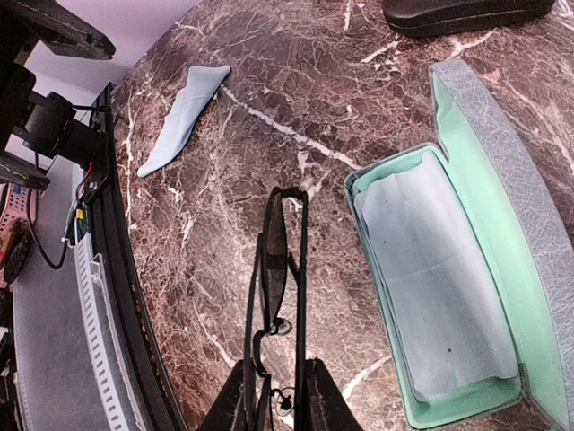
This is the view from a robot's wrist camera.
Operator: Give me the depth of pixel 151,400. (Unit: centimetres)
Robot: 23.7 centimetres
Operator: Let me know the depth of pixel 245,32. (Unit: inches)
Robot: 13.5 inches
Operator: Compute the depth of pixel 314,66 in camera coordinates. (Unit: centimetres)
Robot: 26.3 centimetres
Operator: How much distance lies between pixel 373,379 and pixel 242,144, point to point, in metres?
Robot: 0.218 metres
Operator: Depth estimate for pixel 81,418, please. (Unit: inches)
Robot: 11.0 inches
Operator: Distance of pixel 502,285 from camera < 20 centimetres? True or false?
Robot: true
